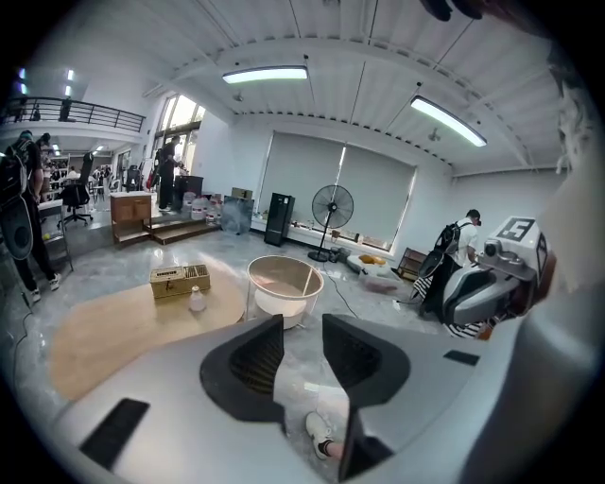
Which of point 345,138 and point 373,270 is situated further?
point 345,138

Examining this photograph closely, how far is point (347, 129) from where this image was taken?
8.992 ft

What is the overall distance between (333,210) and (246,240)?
1.98 m

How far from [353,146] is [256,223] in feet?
10.61

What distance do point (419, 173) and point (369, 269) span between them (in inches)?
114.01

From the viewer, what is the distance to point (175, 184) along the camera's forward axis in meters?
2.98

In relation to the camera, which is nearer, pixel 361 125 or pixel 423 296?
pixel 423 296

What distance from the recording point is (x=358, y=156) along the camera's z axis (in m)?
3.14

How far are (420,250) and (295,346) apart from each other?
3.90m

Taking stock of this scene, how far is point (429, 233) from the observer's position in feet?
10.05

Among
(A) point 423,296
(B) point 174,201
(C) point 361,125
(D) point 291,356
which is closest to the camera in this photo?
(D) point 291,356

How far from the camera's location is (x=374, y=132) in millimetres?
2653

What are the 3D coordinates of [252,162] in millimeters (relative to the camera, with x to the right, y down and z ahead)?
(-1368, -2207, 3481)

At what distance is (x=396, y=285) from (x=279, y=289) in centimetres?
198.9

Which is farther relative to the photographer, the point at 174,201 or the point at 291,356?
the point at 174,201

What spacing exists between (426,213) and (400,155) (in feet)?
5.31

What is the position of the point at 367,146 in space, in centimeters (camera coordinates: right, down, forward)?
(158.9, -240.6, 297.5)

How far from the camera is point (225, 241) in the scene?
273.9cm

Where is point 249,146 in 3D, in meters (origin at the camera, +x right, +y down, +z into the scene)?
(-1.493, -2.660, 3.388)

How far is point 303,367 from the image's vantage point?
0.89 metres

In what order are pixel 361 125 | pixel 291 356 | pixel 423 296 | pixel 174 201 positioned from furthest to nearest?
pixel 174 201 → pixel 361 125 → pixel 423 296 → pixel 291 356

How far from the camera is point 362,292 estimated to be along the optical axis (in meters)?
2.11

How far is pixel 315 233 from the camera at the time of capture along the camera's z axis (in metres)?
3.54
